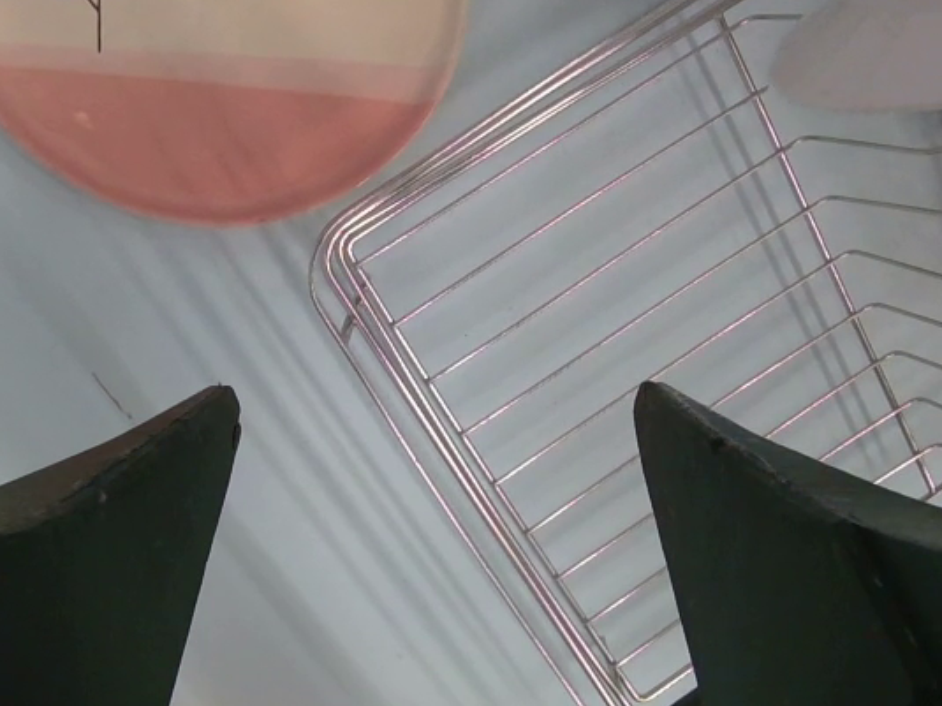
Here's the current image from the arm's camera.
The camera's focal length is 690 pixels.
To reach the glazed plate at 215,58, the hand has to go left.
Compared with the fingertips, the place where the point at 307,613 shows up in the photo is lower.
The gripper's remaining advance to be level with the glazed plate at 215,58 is 7.3 in.
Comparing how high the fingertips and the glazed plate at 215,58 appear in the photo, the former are lower.
